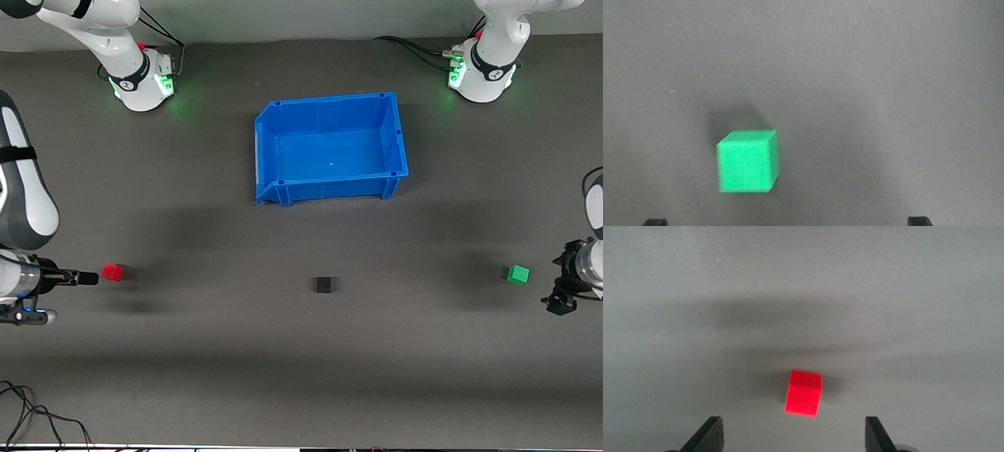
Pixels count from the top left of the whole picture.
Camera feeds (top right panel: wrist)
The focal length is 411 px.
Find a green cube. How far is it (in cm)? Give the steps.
Pixel: (749, 160)
Edges: (746, 130), (749, 192)
Apparent span = √((749 - 746)² + (192 - 130)²) = 62 px
True span ≈ 4.5 cm
Depth = focal length · true span / apparent span = 411 · 4.5 / 62 = 29.8 cm
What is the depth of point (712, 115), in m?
0.31
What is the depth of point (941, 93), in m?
0.30
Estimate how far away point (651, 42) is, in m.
0.30
